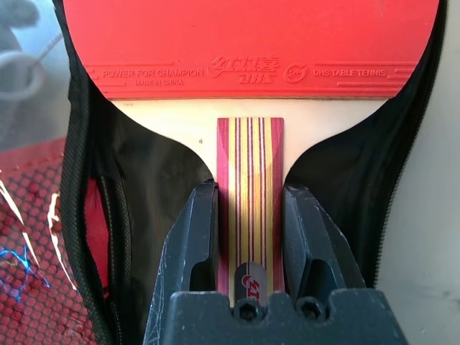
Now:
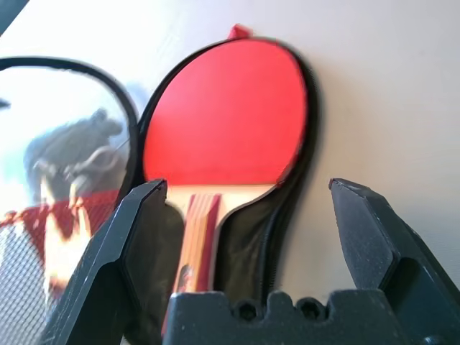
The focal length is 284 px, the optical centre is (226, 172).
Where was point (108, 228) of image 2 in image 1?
on the gripper
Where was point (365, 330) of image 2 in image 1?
on the gripper
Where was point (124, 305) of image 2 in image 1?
on the gripper
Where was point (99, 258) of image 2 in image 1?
on the gripper
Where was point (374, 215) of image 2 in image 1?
on the gripper
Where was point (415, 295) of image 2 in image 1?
on the gripper
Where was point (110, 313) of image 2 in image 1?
on the gripper
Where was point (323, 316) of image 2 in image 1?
on the gripper
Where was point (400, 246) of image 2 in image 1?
on the gripper
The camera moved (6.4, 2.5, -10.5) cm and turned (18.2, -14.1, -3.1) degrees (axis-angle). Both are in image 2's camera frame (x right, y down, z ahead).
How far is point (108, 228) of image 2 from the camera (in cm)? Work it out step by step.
Match in image 1: it moves with the camera, so can't triangulate
Depth by eye ≈ 8.7 cm
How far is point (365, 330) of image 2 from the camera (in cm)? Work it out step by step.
Match in image 1: it moves with the camera, so can't triangulate
Depth by eye ≈ 5.5 cm
